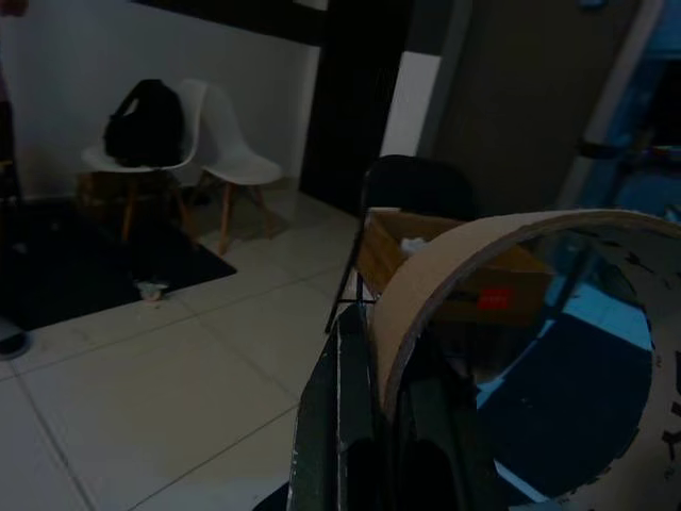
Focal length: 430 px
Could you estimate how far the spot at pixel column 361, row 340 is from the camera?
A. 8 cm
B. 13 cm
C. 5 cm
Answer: A.
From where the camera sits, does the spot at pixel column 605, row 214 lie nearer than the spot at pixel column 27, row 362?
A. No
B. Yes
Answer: B.
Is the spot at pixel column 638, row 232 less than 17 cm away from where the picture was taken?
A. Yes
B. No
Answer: A.
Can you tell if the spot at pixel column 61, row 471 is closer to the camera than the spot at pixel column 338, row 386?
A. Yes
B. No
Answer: B.
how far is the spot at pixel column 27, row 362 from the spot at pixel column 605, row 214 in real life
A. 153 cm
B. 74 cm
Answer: A.
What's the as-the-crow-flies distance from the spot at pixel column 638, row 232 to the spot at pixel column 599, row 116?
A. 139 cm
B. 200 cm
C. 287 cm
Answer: A.
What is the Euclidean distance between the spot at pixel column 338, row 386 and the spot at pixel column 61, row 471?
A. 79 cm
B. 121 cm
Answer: B.
